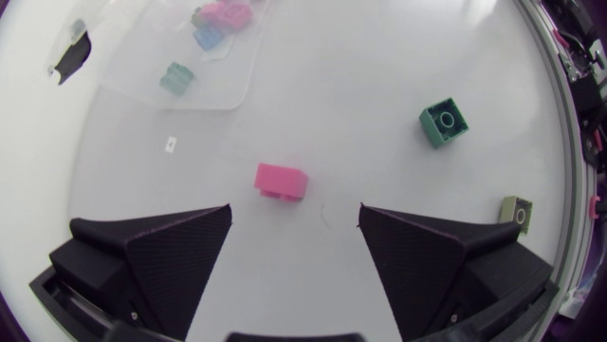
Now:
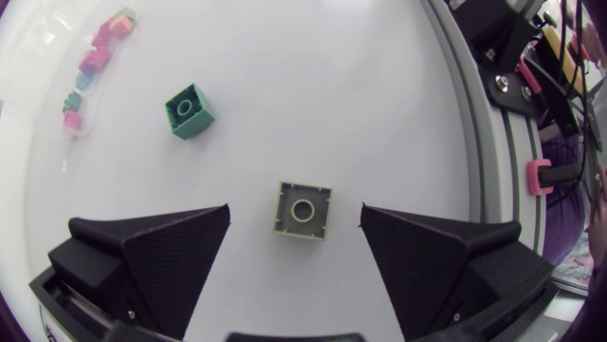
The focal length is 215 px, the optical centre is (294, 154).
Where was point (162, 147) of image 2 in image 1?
[401, 150]
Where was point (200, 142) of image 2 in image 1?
[445, 153]
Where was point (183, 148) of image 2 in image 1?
[428, 155]
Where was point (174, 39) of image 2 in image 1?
[371, 27]
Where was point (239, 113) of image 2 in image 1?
[472, 133]
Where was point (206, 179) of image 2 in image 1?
[452, 188]
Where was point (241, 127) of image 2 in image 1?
[475, 146]
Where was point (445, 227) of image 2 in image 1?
on the gripper
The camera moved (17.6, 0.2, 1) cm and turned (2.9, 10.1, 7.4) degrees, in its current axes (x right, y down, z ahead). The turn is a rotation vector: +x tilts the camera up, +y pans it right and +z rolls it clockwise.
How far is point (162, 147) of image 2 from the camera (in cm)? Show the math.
In image 1: (401, 150)
Lens distortion: too large to triangulate
Estimated depth ≈ 16.7 cm
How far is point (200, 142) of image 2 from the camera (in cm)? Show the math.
In image 1: (445, 153)
Lens distortion: too large to triangulate
Estimated depth ≈ 16.3 cm
